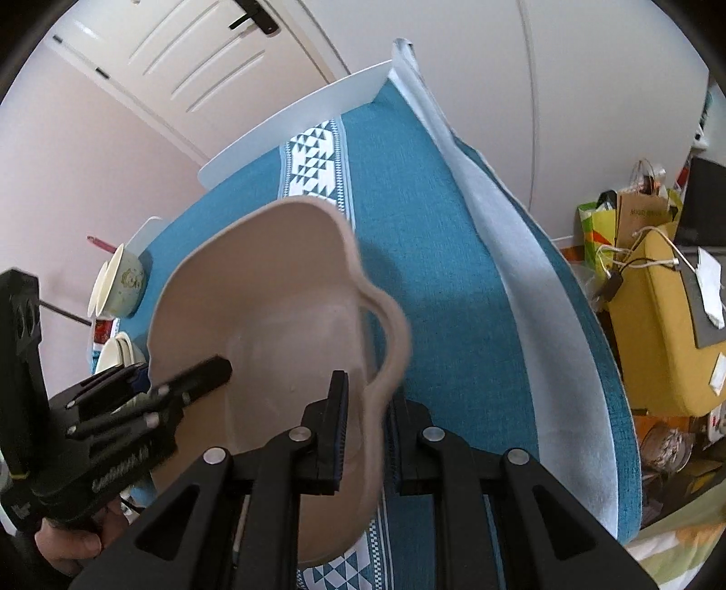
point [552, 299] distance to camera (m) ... 0.088
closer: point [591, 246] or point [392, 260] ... point [392, 260]
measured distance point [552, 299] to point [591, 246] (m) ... 0.805
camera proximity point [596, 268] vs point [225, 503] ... point [225, 503]
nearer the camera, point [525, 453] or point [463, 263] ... point [525, 453]
